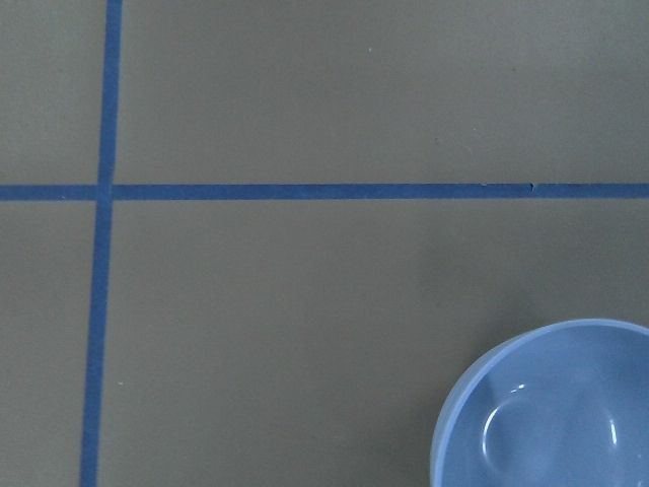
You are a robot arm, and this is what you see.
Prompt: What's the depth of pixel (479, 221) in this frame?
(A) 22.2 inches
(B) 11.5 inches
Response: B

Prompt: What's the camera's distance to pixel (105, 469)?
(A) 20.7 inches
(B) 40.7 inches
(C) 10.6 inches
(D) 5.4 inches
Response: C

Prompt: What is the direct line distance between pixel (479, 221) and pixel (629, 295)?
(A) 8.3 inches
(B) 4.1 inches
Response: B

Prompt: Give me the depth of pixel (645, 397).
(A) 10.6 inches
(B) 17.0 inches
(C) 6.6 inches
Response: A

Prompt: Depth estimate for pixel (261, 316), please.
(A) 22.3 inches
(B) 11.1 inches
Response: B

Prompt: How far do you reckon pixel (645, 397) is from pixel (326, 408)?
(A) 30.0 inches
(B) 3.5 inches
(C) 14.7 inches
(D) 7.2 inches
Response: D

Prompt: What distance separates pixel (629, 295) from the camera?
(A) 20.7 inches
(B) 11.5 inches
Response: B

